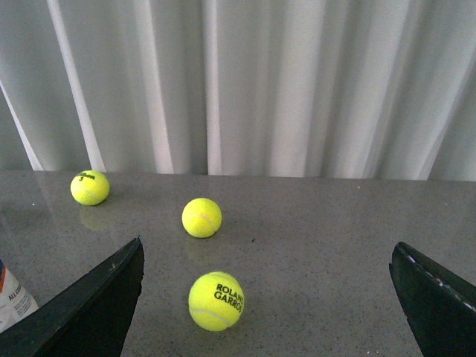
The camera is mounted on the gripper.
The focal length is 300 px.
To be level with the can at (11, 298), the gripper must still advance 13 cm.
Getting the TCP in line with the can at (11, 298) takes 25 cm left and 19 cm down.
